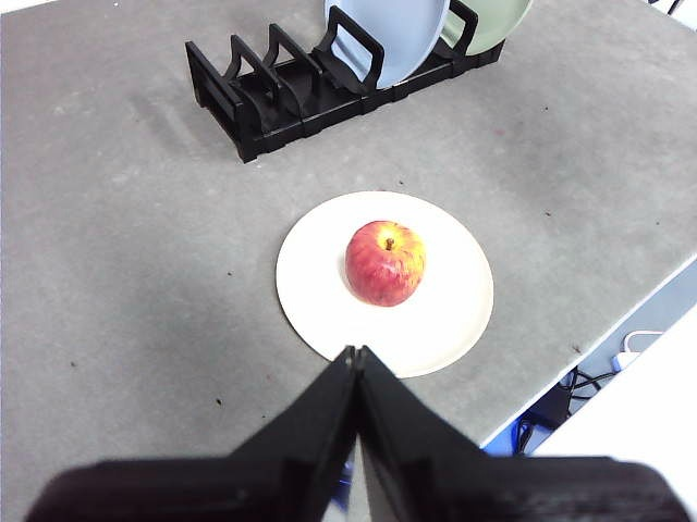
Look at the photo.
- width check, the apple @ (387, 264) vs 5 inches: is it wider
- No
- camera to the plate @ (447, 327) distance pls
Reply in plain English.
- Close to 17.9 inches.
